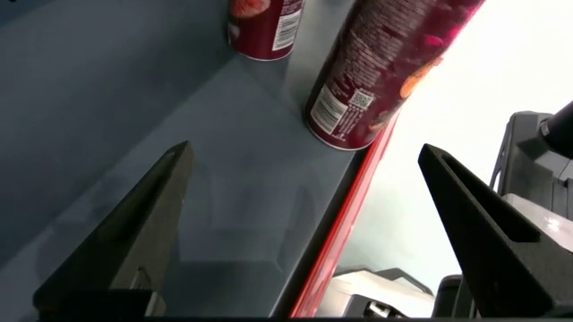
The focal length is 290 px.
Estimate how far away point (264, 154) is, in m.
0.221
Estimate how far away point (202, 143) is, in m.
0.216
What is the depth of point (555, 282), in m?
0.068
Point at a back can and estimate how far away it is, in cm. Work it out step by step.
Position in the image: (264, 26)
Edges: (227, 30), (296, 30)
Apparent size = 296 - 227 = 69 px
Actual size ~ 6.0 cm
Depth = focal length * actual size / apparent size = 290 * 6.0 / 69 = 25.2 cm
